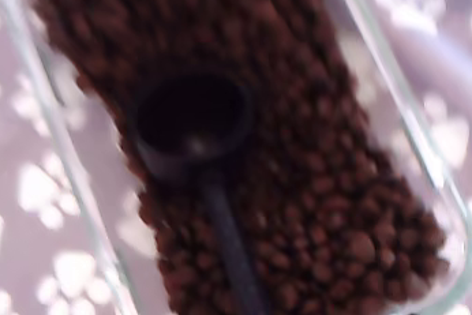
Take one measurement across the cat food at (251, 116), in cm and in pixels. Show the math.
Real size ≈ 9.7 cm
Opposite edges: (133, 172), (349, 70)
Size in the image = √((349 - 133)² + (172 - 70)²) = 239 px
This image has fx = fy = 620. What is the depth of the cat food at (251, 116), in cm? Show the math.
Distance = focal length · real size / size in the image = 620 · 9.7 / 239 = 25.2 cm
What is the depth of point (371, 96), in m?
0.264
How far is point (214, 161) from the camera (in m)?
0.222
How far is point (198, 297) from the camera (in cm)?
22.8
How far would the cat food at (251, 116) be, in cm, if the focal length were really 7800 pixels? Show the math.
Distance = focal length · real size / size in the image = 7800 · 9.7 / 239 = 316.6 cm
